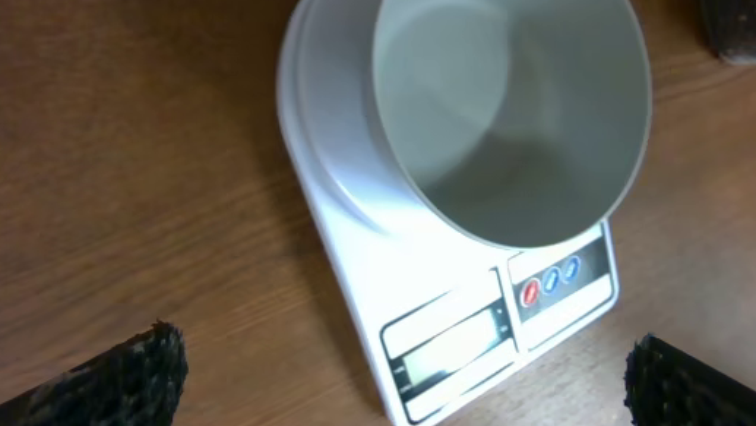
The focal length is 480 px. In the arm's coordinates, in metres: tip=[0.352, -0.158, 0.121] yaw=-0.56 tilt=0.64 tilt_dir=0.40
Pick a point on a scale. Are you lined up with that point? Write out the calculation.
Scale: at (464, 306)
Spot straight below the gripper: (297, 279)
Gap right in the picture ≈ 0.077 m
Gap up in the picture ≈ -0.013 m
Picture right, in the arm's axes = (cos(yaw), sin(yaw)) = (cos(-0.56), sin(-0.56)) = (0.847, -0.531)
Picture up, in the arm's axes = (-sin(yaw), cos(yaw)) = (0.531, 0.847)
Move = gap right × picture right + gap up × picture up = 0.077 × (0.847, -0.531) + (-0.013) × (0.531, 0.847) = (0.058, -0.052) m
New position = tip + move = (0.352, -0.158) + (0.058, -0.052) = (0.410, -0.210) m
Distance to move = √(0.058² + (-0.052)²) = 0.078 m
Lined up (within 0.02 m)? 0.078 ≥ 0.02, so no
